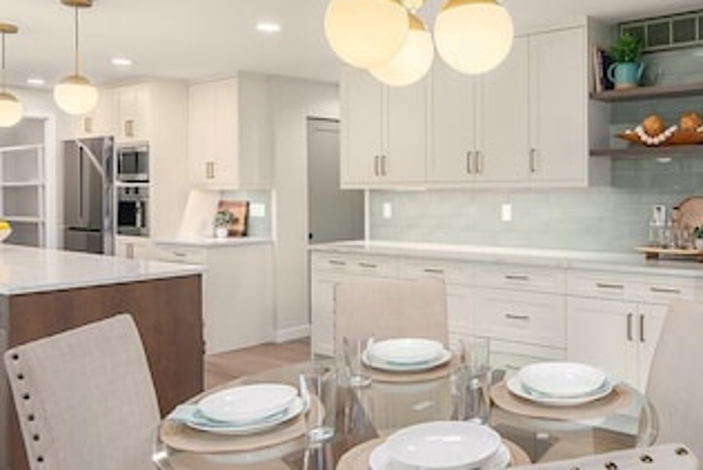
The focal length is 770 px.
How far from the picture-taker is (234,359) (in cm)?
615

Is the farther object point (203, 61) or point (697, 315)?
point (203, 61)

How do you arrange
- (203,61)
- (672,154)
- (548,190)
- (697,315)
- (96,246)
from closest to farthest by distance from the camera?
(697,315), (672,154), (548,190), (203,61), (96,246)

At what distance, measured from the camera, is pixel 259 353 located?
6361 millimetres

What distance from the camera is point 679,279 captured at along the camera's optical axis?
3.53 m

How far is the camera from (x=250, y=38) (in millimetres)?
5203

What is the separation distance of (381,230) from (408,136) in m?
1.04

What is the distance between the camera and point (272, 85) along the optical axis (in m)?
6.72

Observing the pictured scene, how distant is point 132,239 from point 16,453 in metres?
3.63

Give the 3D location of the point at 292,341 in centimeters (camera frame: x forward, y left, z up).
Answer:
(681, 49, -94)

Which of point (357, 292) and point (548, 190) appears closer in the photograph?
point (357, 292)

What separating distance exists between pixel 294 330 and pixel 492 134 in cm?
294

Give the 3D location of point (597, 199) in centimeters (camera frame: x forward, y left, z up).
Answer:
(467, -155, 22)

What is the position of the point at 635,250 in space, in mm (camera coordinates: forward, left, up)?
(4472, -1726, -93)

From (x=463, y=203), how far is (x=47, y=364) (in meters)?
4.06

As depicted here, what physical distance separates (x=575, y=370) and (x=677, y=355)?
313 mm

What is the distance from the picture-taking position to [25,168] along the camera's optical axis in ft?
26.7

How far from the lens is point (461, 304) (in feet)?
15.2

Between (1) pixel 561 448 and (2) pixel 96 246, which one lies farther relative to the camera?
(2) pixel 96 246

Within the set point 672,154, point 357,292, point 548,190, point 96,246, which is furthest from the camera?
point 96,246

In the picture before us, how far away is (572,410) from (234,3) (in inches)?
125

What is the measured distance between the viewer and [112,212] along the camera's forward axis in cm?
723

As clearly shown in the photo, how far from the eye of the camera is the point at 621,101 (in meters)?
4.42
